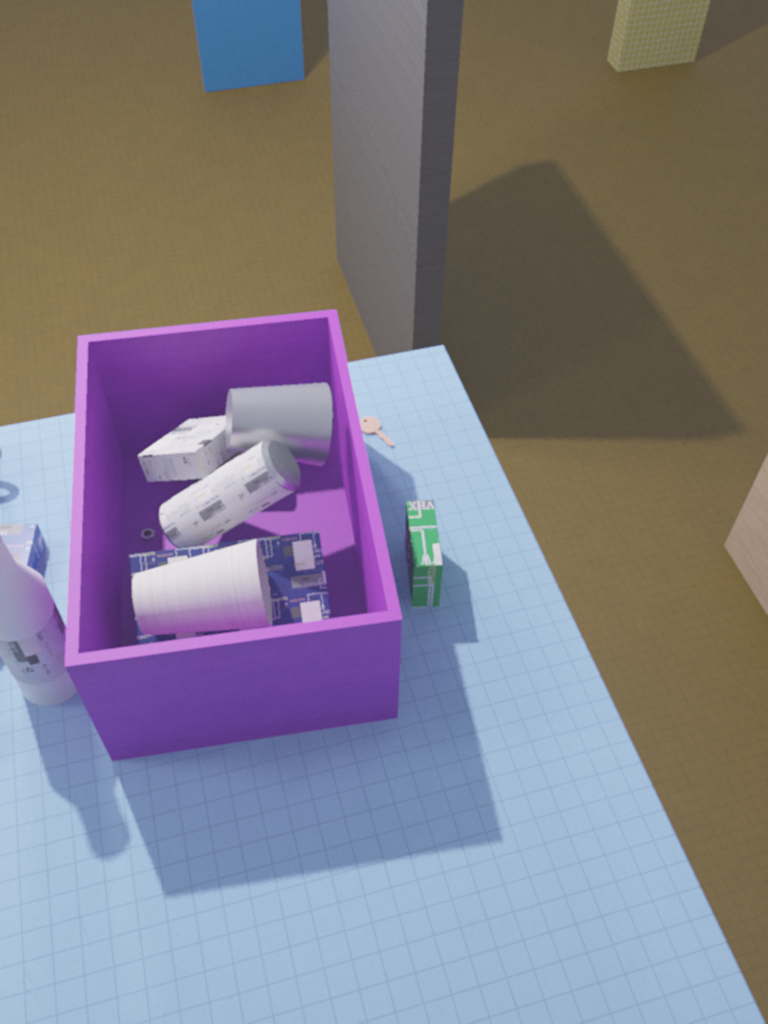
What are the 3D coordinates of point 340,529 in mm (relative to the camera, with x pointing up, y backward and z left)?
(-19, -1028, 46)

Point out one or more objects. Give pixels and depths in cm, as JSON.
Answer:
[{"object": "box", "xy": [423, 553], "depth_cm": 92.3}, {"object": "can", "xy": [230, 495], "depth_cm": 86.5}]

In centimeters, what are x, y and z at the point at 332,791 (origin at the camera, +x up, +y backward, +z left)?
(-24.6, -85.0, 4.5)

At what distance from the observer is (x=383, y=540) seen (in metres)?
0.810

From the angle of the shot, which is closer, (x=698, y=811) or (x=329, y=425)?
(x=329, y=425)

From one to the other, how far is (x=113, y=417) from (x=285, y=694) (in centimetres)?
39.9

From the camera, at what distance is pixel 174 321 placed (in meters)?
2.592

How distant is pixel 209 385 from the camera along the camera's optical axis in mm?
1034

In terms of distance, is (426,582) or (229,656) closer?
(229,656)

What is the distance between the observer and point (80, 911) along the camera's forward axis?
78.4 centimetres

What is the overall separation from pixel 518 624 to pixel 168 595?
349mm

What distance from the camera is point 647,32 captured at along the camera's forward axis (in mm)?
3365

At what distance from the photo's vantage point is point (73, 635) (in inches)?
29.51

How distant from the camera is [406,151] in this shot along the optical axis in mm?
1836

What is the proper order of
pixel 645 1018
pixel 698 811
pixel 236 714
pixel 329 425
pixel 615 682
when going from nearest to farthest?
pixel 645 1018, pixel 236 714, pixel 329 425, pixel 698 811, pixel 615 682

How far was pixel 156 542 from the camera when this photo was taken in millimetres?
1015

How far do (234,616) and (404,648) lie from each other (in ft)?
0.640

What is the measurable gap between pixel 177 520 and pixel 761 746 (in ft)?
4.553
